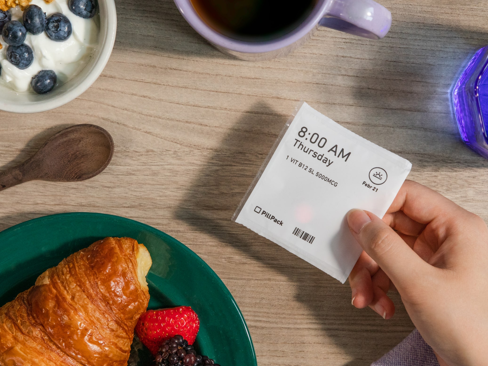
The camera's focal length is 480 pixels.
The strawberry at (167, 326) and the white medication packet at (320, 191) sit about 11.8 centimeters from each other.
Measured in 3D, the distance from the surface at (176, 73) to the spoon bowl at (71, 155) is 8.0 centimeters.
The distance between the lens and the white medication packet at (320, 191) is 27.6 centimeters.
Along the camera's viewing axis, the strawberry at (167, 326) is 27.6 centimeters out.
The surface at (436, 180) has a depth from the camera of 30.3 centimeters.
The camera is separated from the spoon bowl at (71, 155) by 28.8 centimeters.
